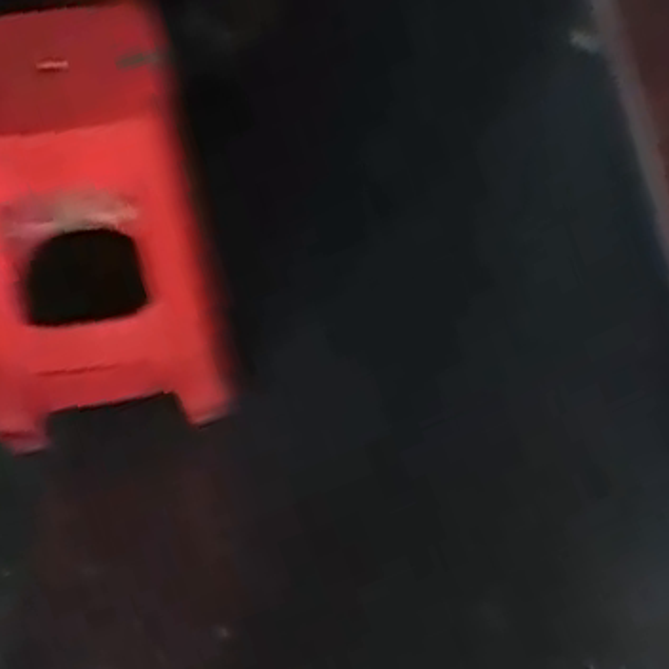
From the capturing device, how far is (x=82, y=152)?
1449 mm

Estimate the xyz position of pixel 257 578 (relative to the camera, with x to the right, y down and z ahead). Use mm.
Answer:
(-106, 334, 1523)

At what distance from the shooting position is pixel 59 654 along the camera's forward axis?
144.7 cm

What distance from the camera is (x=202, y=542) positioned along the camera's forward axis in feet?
5.09

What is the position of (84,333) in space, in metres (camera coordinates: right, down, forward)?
(-0.356, -0.001, 1.599)

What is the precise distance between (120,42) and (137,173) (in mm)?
216

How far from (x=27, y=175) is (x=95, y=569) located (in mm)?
535

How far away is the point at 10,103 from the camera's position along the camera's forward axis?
1526 millimetres

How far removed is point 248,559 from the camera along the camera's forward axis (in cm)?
153.7

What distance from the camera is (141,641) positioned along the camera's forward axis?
147.1cm

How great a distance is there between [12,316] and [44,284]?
7.5 centimetres

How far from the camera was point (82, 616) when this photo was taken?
58.34 inches

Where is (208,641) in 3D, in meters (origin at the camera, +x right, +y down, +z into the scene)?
(-0.169, 0.409, 1.475)

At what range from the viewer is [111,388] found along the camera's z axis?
65.43 inches

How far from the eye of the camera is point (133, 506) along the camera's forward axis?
1.62 m

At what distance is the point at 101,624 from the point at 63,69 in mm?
743
